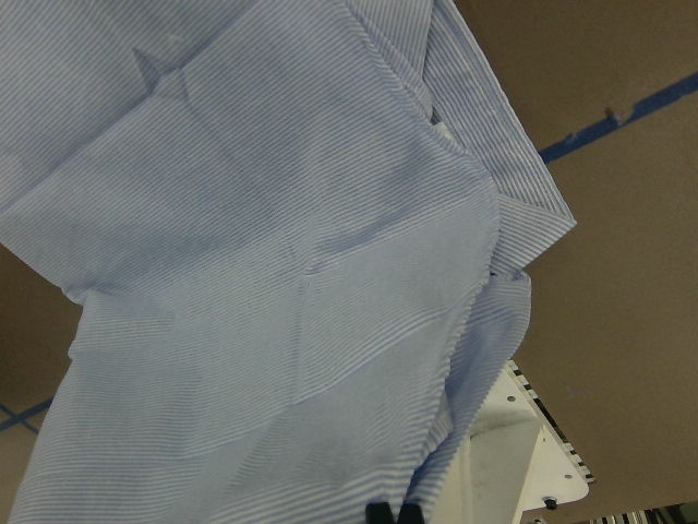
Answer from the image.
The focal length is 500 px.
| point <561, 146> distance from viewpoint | 11.4 inches. |
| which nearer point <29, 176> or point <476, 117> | Point <476, 117>. |
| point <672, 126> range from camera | 10.8 inches. |
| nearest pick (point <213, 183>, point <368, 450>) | Point <368, 450>. |
